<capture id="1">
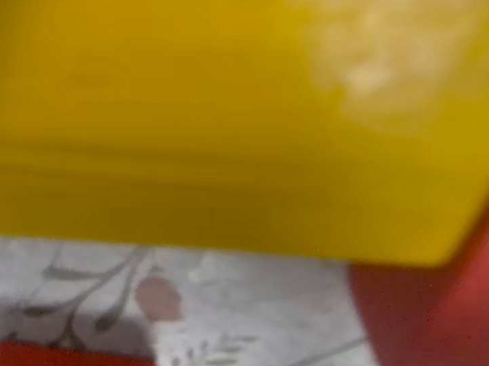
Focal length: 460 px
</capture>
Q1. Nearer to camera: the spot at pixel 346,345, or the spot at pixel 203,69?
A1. spot at pixel 203,69

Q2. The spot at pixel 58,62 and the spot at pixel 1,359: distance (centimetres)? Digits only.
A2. 6.0

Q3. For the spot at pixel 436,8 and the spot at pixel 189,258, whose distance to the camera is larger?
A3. spot at pixel 189,258

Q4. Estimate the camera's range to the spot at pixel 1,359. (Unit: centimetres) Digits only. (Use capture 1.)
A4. 7.0

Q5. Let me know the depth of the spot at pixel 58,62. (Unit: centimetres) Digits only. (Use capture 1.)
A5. 3.2

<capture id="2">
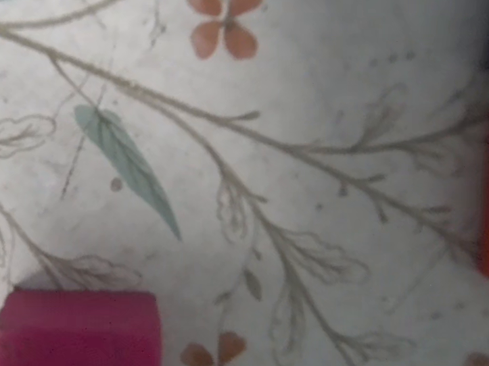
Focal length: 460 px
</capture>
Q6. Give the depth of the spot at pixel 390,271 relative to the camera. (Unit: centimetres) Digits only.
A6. 9.8

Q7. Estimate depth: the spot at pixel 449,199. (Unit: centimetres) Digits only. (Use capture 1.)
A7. 4.6

